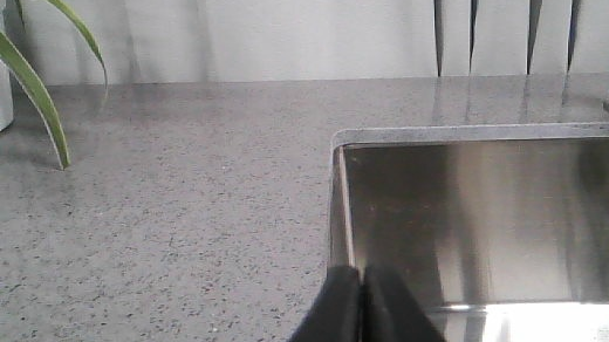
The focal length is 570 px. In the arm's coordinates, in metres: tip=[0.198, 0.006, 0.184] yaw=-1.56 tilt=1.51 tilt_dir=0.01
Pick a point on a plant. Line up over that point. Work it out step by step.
Plant: pixel (34, 76)
Where the gripper would land: below the image
Offset right in the image ≈ -0.248 m
Offset up in the image ≈ 0.348 m
Image right, in the arm's axes = (cos(yaw), sin(yaw)) = (cos(-1.56), sin(-1.56)) = (0.011, -1.000)
Image up, in the arm's axes = (-sin(yaw), cos(yaw)) = (1.000, 0.011)
Move = offset right * image right + offset up * image up = -0.248 * (0.011, -1.000) + 0.348 * (1.000, 0.011) = (0.345, 0.252) m
Goal = tip + move = (0.198, 0.006) + (0.345, 0.252) = (0.543, 0.258) m
Distance to move = sqrt(0.345^2 + 0.252^2) = 0.427 m
Lined up before moving (within 0.02 m)? 0.427 >= 0.02, so no
